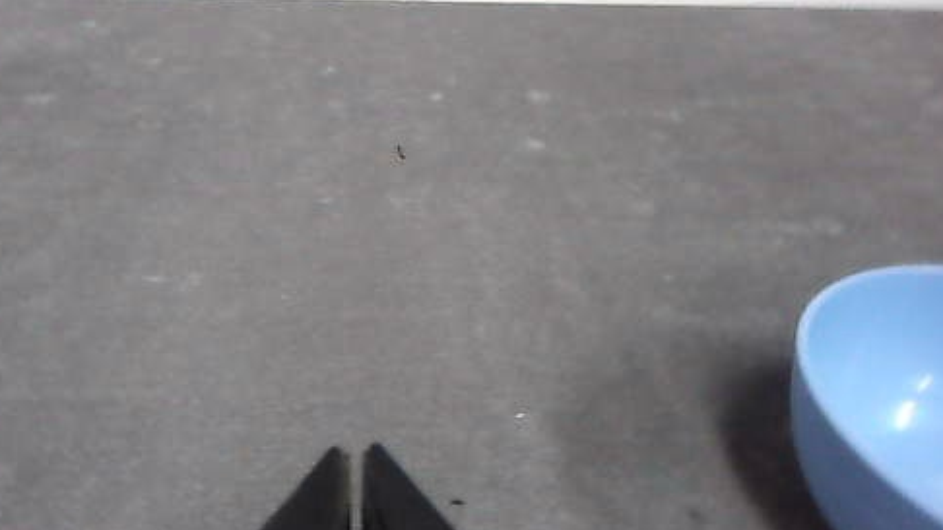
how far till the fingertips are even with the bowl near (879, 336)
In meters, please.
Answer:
0.157 m forward.
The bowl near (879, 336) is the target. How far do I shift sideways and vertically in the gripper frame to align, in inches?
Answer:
Move 6.7 in right and 2.1 in down.
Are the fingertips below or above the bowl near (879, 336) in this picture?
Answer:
In the picture, the fingertips are below the bowl near (879, 336).
